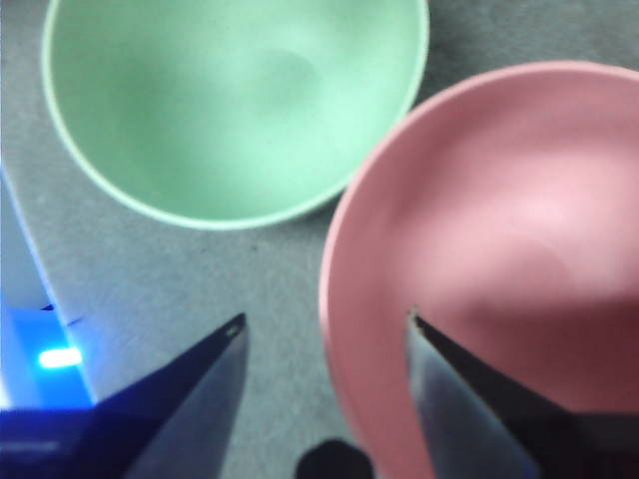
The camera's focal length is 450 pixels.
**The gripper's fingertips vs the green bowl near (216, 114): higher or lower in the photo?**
The gripper's fingertips are lower in the photo.

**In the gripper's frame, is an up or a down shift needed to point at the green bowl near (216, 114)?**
Shift up.

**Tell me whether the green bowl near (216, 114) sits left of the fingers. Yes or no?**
yes

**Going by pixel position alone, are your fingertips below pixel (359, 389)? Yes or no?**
No.

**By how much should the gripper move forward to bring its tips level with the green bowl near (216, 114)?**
5.2 inches more.

